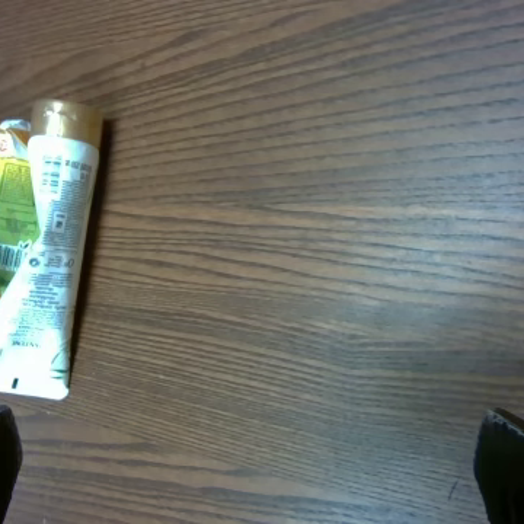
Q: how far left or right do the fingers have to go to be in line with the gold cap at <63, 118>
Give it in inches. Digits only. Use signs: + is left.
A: 4.8
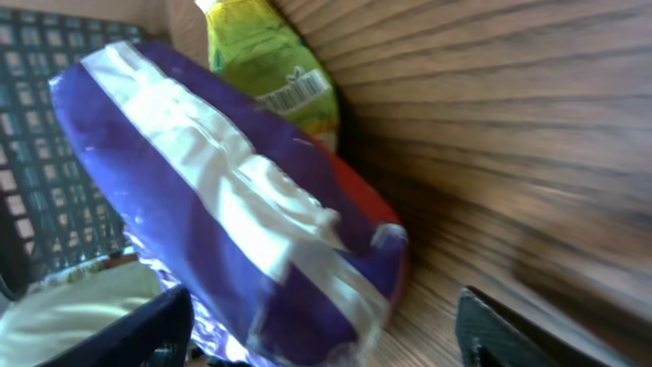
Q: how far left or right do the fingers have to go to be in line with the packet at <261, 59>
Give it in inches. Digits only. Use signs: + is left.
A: 1.2
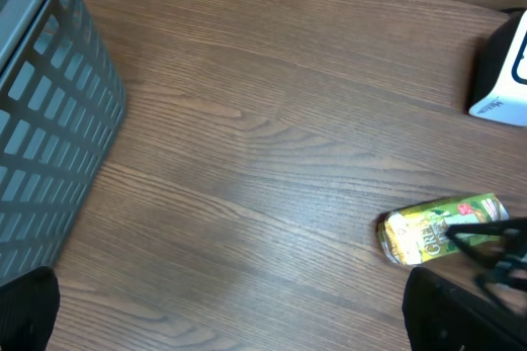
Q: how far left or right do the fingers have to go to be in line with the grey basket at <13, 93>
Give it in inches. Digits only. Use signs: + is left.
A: 5.6
